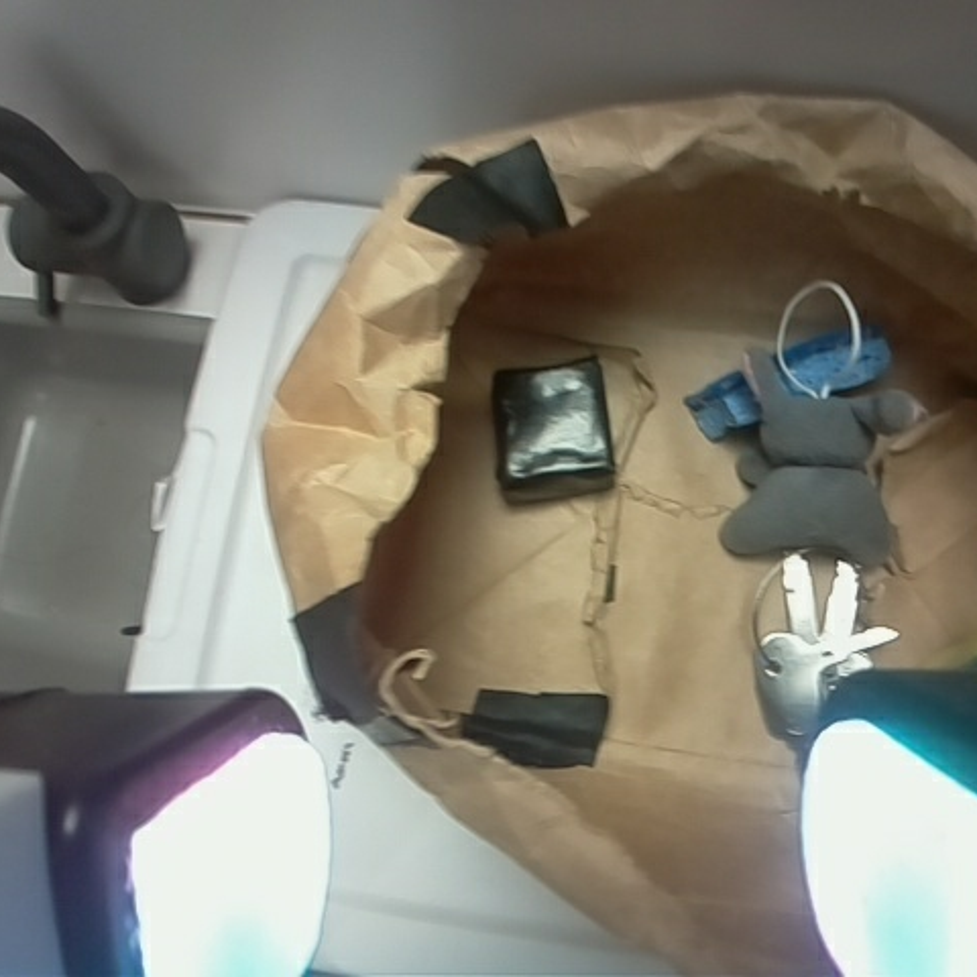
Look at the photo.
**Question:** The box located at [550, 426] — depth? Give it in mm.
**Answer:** 238 mm.

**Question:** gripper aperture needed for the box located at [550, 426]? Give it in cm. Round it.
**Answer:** 4 cm.

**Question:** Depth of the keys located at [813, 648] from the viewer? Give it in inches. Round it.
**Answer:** 10 in.

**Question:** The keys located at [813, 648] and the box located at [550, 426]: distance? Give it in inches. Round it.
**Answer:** 5 in.

